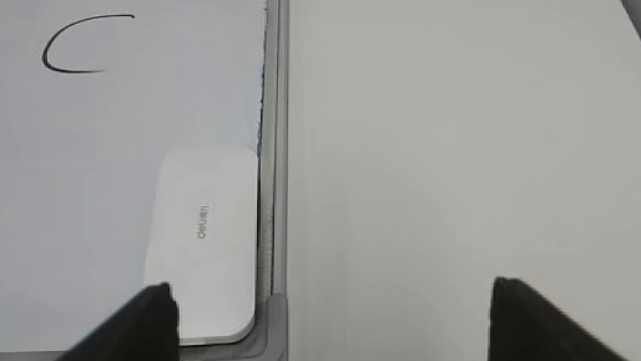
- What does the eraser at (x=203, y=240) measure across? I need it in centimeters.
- 6.6 cm
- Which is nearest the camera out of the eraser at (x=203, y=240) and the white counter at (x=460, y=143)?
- The eraser
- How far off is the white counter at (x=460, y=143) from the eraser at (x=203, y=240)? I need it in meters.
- 0.194 m
